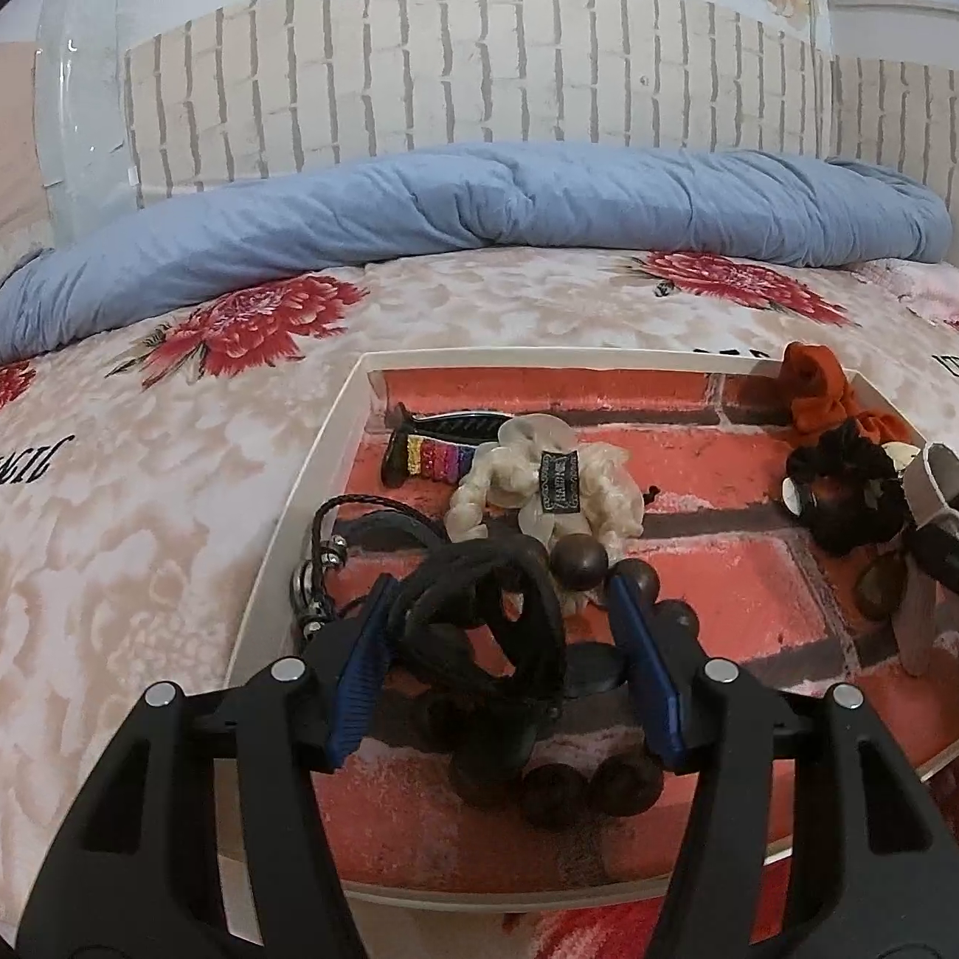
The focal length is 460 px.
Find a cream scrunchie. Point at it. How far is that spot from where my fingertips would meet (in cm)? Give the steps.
Where the fingertips would meet: pixel (501, 588), depth ~ 13.1 cm
Cream scrunchie: pixel (548, 487), depth ~ 17.1 cm
Ahead = object depth - fingertip depth = 17.1 - 13.1 = 4.0 cm
Right of the fingertips ~ 1.7 cm
Down from the fingertips ~ -2.8 cm
Distance = sqrt(ahead**2 + right**2 + down**2) = sqrt(4.0**2 + 1.7**2 + (-2.8)**2) = 5.2 cm
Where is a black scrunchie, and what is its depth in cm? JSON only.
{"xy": [843, 495], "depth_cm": 17.2}
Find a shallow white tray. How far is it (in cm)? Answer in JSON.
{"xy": [297, 517], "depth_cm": 15.2}
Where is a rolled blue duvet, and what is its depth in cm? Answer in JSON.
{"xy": [489, 200], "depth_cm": 50.3}
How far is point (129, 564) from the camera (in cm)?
15.8
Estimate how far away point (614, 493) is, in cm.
16.2
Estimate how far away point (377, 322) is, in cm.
36.5
